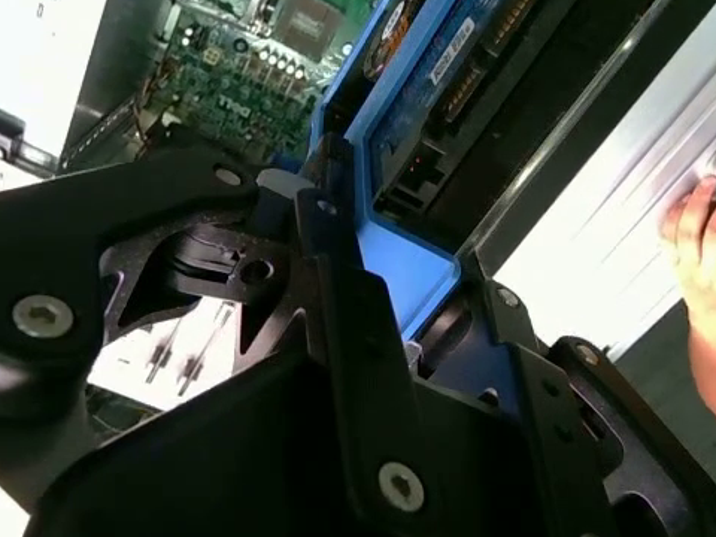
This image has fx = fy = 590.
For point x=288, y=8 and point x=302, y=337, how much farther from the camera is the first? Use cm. 33 cm behind.
